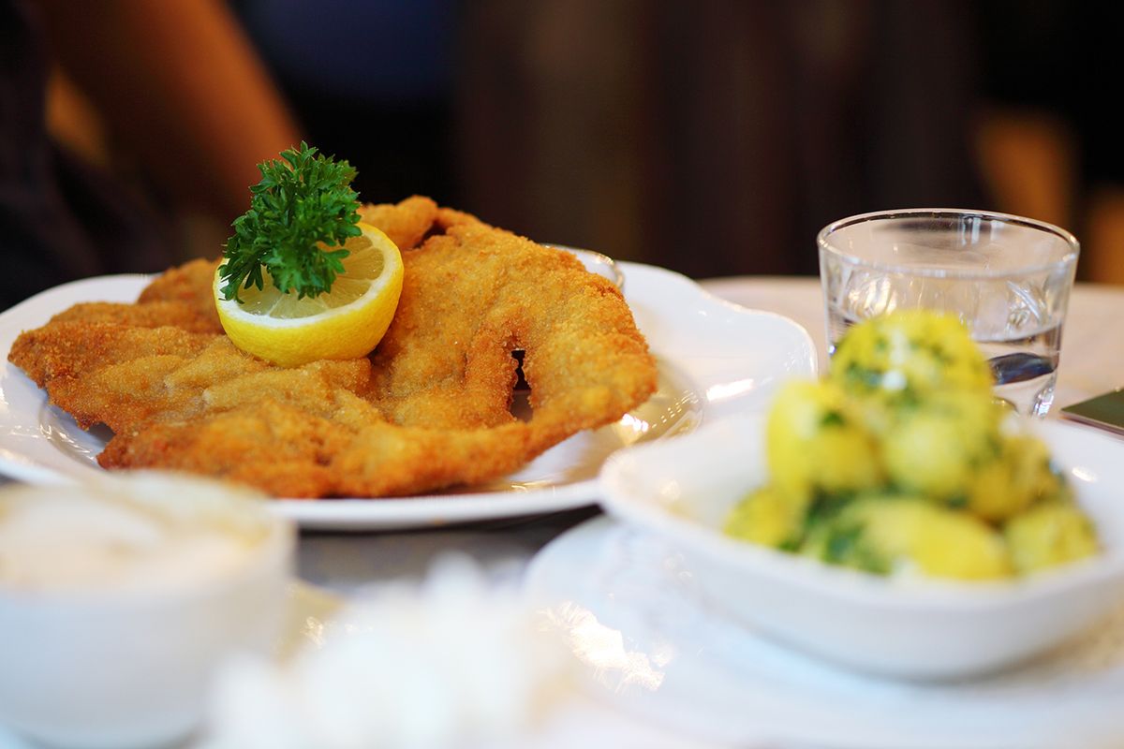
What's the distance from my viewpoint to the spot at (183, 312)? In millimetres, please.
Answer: ~671 millimetres
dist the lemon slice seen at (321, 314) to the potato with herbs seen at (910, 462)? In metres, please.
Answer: ~0.23 metres
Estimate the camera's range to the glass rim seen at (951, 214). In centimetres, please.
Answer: ~63 centimetres
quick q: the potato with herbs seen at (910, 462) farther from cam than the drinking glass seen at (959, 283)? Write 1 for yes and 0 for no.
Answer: 0
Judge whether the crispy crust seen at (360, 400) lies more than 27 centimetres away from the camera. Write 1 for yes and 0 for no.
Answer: 1
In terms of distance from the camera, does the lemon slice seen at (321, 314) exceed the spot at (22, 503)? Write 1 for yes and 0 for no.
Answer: 1
